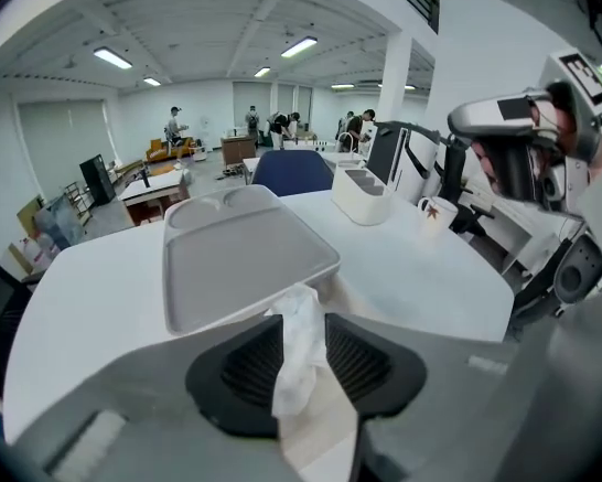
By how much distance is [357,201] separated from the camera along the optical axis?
15.08 inches

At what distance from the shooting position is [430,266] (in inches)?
12.19

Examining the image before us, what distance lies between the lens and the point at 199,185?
2.878m

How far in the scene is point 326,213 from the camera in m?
0.435

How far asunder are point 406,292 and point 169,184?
173.5 centimetres

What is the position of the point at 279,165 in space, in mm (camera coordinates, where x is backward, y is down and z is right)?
(-668, -322, -92)

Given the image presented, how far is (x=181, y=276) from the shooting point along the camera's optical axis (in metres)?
0.163

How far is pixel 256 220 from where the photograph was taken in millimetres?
247

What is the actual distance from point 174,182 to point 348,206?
1.544 meters

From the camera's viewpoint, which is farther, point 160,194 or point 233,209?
point 160,194

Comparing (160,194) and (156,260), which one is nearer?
(156,260)

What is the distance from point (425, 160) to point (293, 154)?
1483 mm

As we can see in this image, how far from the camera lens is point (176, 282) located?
0.157 meters

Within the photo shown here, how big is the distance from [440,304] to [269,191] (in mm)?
388

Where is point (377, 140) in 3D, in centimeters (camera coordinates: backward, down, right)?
(-162.0, -114.5, 88.6)

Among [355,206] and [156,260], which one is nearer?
[156,260]

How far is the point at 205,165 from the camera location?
386.4 centimetres

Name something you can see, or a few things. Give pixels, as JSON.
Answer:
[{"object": "tissue", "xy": [297, 346]}]
